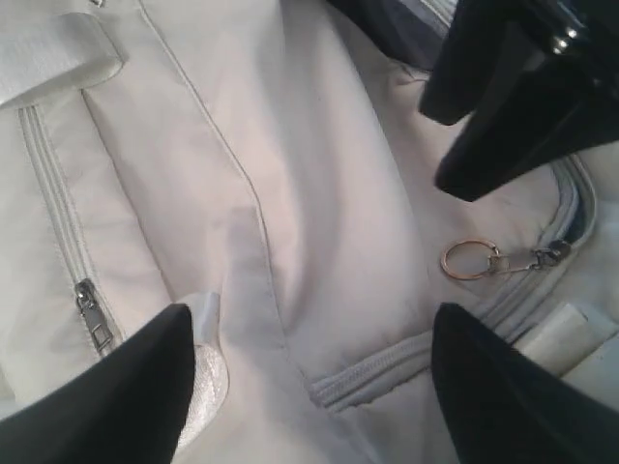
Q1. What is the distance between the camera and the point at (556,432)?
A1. Close to 6.6 centimeters.

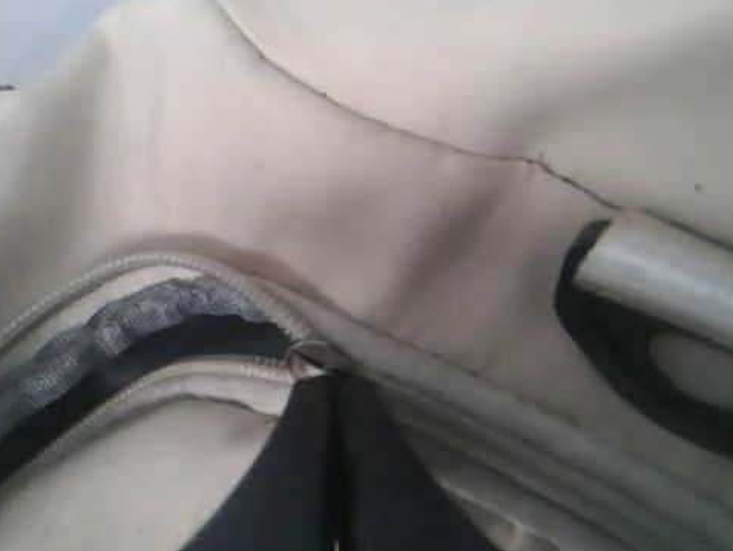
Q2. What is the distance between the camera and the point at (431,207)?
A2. Close to 13.0 centimeters.

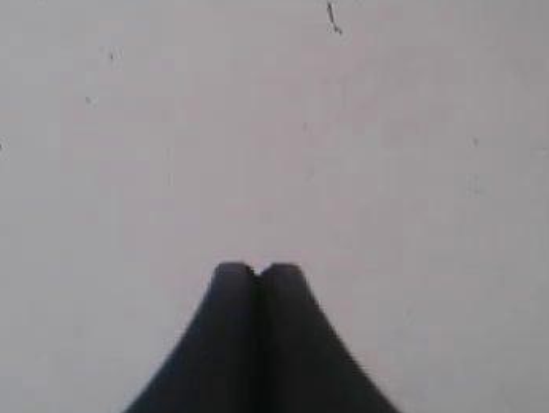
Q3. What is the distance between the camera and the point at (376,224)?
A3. Close to 29.9 centimeters.

